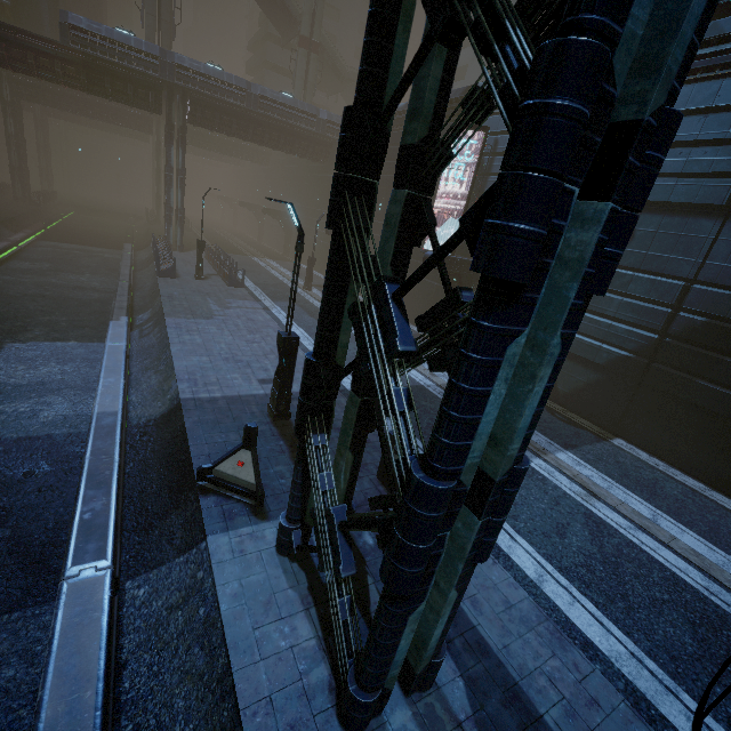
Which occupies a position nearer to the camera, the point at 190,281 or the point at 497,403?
the point at 497,403

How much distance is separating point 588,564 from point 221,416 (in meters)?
9.30

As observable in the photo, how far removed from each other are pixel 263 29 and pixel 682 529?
66.8 meters

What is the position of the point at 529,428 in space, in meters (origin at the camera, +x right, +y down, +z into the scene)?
(1.53, 0.59, 3.41)

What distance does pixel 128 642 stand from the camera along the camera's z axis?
559 cm

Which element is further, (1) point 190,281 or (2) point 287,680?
(1) point 190,281

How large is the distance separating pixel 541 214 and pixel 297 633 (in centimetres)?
600

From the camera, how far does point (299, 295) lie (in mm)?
25844

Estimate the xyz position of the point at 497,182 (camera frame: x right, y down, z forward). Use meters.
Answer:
(0.86, -1.19, 2.38)

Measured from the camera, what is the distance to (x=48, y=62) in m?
23.7

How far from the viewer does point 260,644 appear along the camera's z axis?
5012 mm

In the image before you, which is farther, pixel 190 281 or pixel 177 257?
pixel 177 257

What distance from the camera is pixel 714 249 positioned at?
38.5ft

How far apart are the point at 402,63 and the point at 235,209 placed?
233 ft

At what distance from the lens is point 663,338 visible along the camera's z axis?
13.0 m

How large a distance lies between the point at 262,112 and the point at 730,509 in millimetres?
36515

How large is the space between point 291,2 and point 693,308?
48.6 meters

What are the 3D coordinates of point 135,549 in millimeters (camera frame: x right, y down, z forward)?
(-4381, 3511, 6957)

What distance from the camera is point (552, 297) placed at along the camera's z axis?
2988mm

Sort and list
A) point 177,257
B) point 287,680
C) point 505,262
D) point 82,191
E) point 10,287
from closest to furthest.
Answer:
point 505,262, point 287,680, point 10,287, point 177,257, point 82,191

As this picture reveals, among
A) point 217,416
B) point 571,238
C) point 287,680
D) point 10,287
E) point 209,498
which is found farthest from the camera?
point 10,287

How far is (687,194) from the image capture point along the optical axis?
12.1 metres

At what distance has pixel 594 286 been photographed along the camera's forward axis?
2920 millimetres
